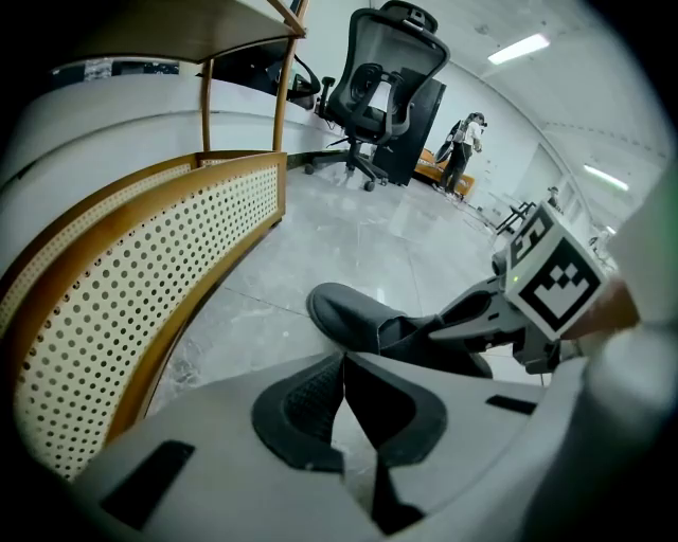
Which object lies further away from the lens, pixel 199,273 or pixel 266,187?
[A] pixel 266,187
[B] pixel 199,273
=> [A]
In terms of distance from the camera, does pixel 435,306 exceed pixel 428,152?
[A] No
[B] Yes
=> [A]
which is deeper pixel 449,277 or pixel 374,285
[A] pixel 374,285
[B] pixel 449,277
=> [B]
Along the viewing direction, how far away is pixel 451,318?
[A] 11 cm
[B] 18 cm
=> [B]
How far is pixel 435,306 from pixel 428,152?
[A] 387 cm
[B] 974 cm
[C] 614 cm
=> [A]
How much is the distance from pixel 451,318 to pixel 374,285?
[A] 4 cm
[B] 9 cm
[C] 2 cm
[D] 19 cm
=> [D]
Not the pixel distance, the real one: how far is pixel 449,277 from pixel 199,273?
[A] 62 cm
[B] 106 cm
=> [A]
